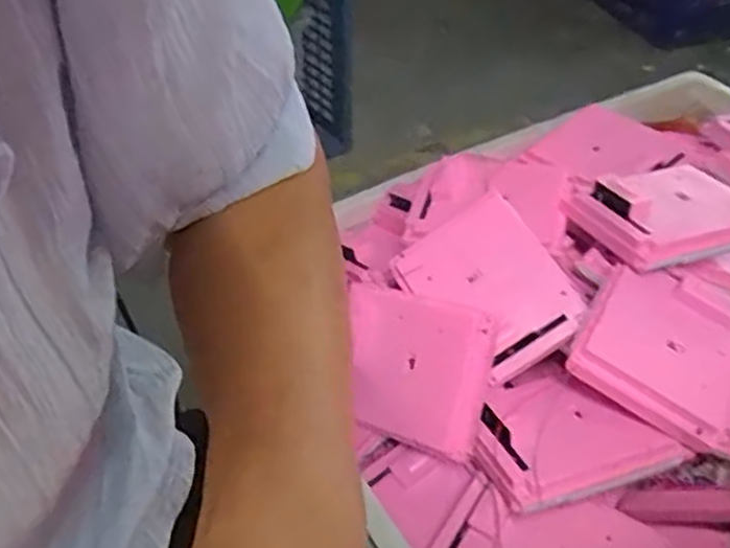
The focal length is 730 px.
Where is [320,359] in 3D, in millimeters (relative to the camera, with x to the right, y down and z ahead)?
(-17, 32, 271)

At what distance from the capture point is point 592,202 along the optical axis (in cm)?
72.3

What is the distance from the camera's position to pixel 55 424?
22.7cm

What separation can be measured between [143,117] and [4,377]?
0.294 ft

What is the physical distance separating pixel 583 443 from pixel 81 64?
0.544 metres

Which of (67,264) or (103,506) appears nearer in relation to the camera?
(67,264)

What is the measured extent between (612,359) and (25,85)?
53.6cm

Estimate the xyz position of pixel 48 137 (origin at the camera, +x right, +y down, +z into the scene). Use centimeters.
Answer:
(-9.1, -3.9, 20.6)

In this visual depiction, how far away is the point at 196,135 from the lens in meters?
0.250

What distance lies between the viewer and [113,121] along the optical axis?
0.740 feet

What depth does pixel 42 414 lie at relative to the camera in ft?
0.727

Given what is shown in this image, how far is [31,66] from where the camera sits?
7.67 inches

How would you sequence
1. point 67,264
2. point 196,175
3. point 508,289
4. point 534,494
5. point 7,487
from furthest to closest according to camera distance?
1. point 508,289
2. point 534,494
3. point 196,175
4. point 67,264
5. point 7,487

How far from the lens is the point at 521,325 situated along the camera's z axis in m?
0.664

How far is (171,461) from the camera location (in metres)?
0.374

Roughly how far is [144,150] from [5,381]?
0.085m

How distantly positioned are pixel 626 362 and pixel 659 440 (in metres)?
0.068

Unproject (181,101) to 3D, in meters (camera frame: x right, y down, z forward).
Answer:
(-0.060, -0.056, 0.237)

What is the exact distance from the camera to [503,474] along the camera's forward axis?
0.605 m

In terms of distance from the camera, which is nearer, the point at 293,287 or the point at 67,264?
the point at 67,264

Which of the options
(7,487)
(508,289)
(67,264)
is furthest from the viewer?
(508,289)

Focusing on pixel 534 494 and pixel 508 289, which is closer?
pixel 534 494

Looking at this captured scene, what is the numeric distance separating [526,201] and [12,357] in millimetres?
646
